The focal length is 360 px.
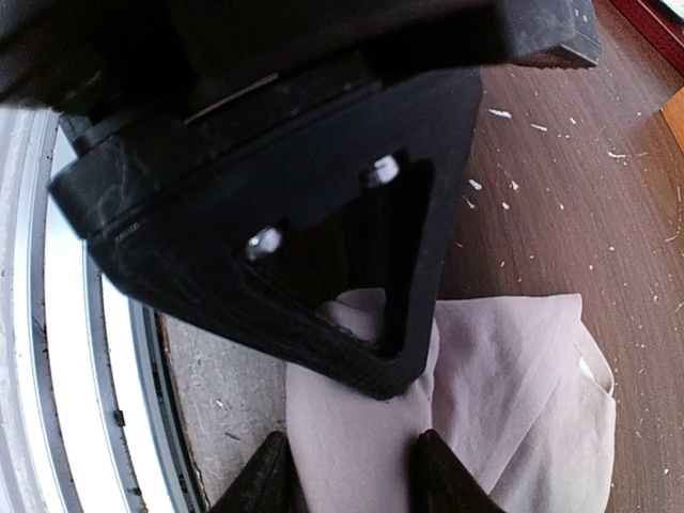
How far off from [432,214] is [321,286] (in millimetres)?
63

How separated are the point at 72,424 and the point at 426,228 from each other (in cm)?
13.3

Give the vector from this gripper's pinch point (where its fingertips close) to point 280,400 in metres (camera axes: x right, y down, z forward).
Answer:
(-0.023, -0.008, 0.017)

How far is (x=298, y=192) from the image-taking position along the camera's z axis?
47 millimetres

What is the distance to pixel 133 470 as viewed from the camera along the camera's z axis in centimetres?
9.4

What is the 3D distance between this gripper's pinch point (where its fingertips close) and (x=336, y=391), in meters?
0.018

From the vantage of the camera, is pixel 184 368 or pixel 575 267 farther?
pixel 575 267

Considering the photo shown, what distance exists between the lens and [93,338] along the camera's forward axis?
10.5cm

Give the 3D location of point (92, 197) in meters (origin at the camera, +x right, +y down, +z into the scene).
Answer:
(-0.030, -0.007, 0.035)

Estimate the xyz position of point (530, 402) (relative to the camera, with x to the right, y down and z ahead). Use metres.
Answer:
(0.064, 0.052, 0.108)

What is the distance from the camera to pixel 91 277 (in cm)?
11.1

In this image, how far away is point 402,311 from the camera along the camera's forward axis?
0.263ft

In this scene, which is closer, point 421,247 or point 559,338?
point 421,247

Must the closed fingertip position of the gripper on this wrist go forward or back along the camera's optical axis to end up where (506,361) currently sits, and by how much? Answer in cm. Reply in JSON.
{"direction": "forward", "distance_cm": 2.1}

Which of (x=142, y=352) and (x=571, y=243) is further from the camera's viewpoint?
(x=571, y=243)

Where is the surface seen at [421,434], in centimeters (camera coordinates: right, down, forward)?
(2.0, 4.8, 8.7)

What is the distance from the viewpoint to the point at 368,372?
3.21 inches

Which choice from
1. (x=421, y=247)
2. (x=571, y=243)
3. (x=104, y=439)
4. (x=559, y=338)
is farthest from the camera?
(x=571, y=243)

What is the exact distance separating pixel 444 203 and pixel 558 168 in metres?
0.123

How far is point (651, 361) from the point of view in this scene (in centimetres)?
12.6

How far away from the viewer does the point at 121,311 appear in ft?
0.360

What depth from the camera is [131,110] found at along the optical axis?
3.4 cm

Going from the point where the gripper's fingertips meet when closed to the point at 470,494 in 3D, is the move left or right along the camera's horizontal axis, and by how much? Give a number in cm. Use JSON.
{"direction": "right", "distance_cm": 2.3}

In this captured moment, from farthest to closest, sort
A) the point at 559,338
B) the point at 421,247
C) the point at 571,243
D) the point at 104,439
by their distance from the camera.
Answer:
the point at 571,243
the point at 559,338
the point at 104,439
the point at 421,247

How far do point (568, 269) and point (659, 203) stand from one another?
0.100 m

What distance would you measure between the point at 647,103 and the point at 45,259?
366 millimetres
